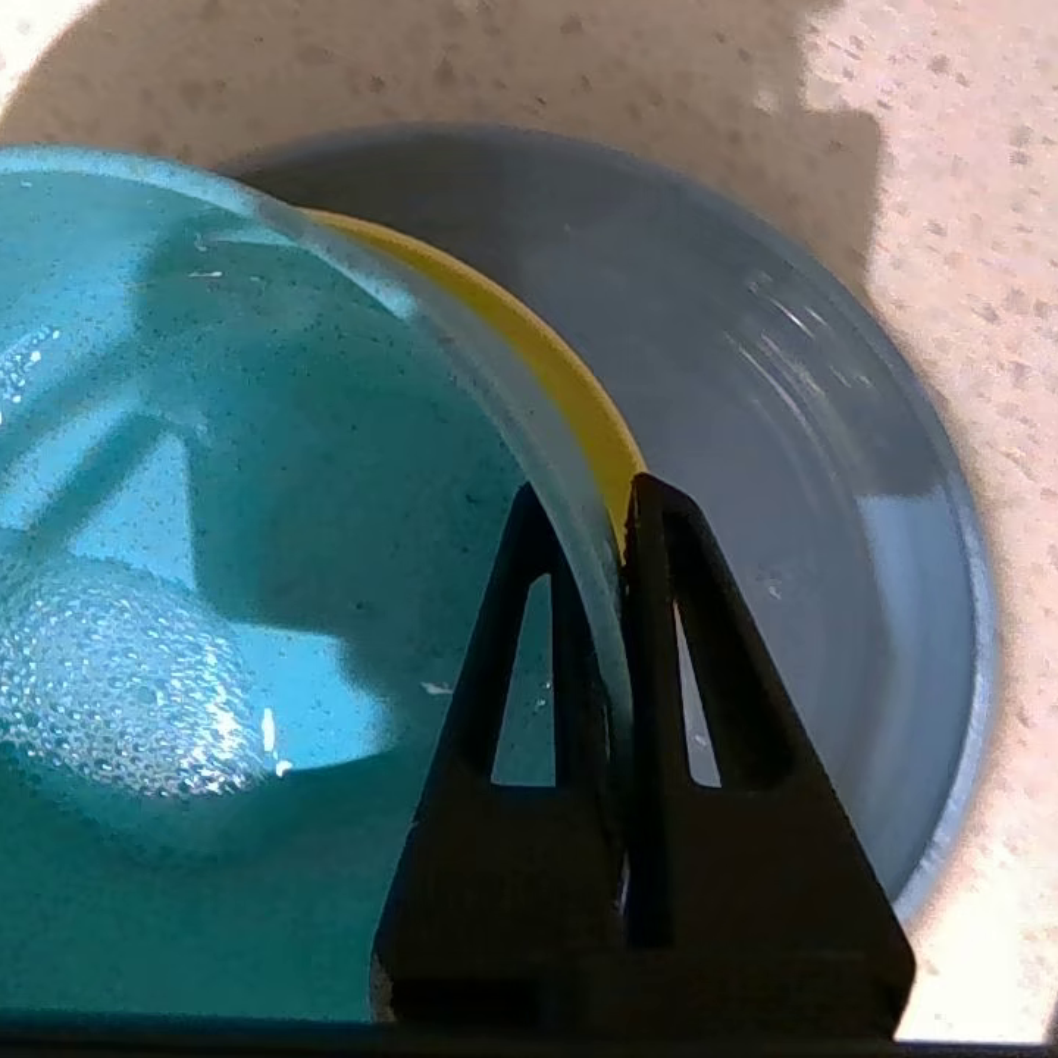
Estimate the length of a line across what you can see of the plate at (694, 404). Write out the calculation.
Physical size: about 15.9 cm
Edge pixels: (444, 126), (988, 730)
Apparent size = sqrt((988 - 444)^2 + (730 - 126)^2) = 813 px
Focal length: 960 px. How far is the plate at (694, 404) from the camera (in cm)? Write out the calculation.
Distance = focal length * physical size / apparent size = 960 * 15.9 / 813 = 18.8 cm
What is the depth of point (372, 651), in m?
0.173
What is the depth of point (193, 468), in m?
0.168
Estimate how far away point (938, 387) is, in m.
0.193
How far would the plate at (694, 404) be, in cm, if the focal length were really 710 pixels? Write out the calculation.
Distance = focal length * physical size / apparent size = 710 * 15.9 / 813 = 13.9 cm
